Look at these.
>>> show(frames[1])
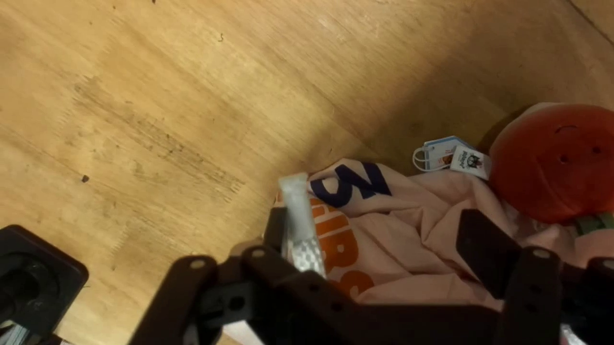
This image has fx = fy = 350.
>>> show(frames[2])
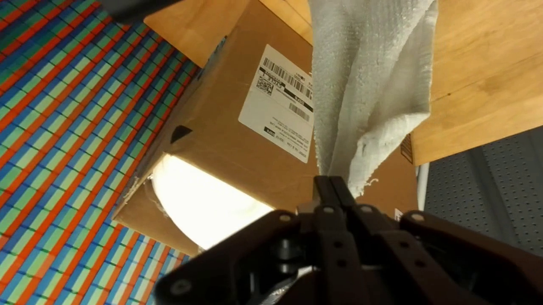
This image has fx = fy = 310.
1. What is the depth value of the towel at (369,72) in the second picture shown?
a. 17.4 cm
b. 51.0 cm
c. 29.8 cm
a
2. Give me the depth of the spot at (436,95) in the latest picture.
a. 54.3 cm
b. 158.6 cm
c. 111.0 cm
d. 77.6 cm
a
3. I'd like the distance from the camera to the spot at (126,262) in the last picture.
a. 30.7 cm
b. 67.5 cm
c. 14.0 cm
b
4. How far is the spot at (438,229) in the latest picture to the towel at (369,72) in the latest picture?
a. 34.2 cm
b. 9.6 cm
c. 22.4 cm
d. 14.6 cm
b
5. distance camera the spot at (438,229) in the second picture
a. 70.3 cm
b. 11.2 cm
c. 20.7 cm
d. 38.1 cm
b
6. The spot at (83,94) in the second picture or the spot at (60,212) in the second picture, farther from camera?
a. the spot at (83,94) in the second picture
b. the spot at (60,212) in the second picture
a
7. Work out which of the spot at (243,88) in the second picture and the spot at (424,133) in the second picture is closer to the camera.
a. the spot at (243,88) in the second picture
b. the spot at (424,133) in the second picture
a
